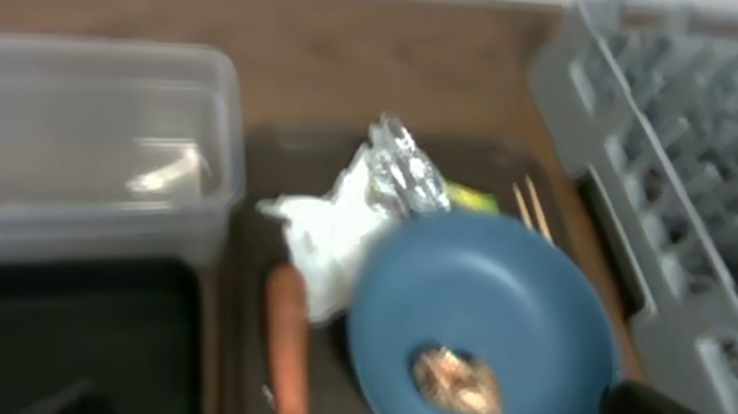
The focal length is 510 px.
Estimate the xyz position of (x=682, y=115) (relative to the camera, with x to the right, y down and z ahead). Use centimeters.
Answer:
(36.0, -10.5, 59.3)

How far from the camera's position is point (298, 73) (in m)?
0.512

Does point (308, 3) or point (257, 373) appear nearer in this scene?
point (257, 373)

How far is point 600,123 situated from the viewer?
1.583 feet

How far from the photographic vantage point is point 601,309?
0.385 metres

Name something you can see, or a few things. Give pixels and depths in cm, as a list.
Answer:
- bowl [488,320]: 41.0 cm

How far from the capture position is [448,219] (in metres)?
0.400

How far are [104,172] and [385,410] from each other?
282 mm

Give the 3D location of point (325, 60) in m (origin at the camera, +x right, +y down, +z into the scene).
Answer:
(-0.045, -0.150, 0.530)

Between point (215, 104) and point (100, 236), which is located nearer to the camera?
point (100, 236)

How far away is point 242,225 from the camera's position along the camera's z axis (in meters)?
0.401

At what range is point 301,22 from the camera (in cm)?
55.2

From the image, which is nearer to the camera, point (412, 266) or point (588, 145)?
point (412, 266)

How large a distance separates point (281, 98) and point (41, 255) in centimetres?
25.1

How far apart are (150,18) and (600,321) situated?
1.605ft

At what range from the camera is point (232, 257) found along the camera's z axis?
38.3 centimetres

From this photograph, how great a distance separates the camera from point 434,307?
403 millimetres

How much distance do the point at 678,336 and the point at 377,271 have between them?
0.244 m
